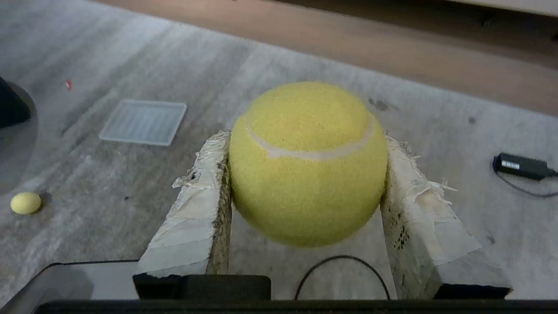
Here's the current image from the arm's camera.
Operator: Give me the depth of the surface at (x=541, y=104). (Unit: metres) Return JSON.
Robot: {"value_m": 0.911}
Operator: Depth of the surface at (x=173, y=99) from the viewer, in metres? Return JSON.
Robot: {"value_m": 1.063}
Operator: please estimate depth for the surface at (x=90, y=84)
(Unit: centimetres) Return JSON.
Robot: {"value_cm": 115.1}
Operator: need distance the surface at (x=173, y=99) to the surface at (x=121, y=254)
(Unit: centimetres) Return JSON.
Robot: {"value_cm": 57.2}
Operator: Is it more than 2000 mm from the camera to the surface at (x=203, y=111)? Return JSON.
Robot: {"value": false}
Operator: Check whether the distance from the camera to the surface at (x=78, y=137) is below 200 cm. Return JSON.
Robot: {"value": true}
